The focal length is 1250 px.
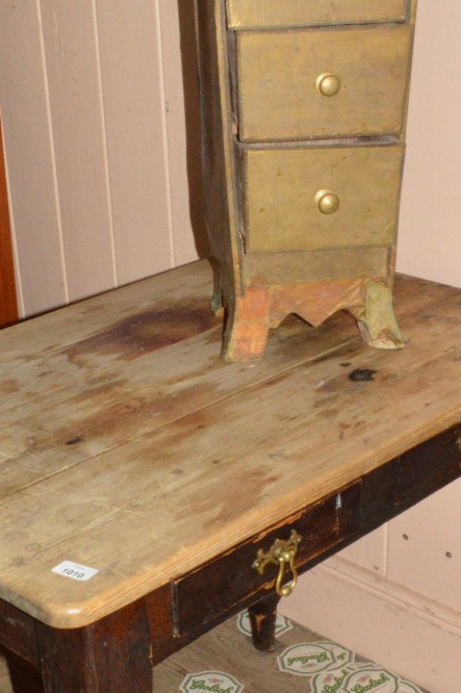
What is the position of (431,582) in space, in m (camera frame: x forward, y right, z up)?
(2.22, 0.36, -0.42)

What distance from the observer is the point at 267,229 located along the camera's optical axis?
1645 millimetres

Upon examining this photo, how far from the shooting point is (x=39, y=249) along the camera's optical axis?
275cm

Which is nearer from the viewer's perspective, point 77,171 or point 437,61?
point 437,61

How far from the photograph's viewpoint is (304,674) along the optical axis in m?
2.31

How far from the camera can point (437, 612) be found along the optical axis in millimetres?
2213

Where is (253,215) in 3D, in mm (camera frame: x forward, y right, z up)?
(1632, 29, 169)

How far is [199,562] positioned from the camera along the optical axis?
1.25 meters

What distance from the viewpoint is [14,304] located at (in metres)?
2.71

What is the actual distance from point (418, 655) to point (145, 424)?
993 mm

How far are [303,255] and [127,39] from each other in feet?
2.83

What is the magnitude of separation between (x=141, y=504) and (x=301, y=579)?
1145mm

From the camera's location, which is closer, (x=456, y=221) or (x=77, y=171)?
(x=456, y=221)

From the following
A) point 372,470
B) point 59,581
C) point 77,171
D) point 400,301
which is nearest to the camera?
point 59,581

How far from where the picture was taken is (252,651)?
2.38m

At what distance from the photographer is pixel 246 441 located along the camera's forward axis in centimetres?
145

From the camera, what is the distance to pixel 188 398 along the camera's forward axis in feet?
5.16

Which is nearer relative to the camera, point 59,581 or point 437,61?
point 59,581

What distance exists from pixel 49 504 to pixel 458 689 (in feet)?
3.77

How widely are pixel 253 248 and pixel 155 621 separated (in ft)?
1.88

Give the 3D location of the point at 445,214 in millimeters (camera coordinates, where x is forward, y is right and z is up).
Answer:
(1991, 340, 207)

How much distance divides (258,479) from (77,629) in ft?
0.90

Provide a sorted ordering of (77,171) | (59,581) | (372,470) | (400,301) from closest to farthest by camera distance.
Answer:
(59,581) → (372,470) → (400,301) → (77,171)
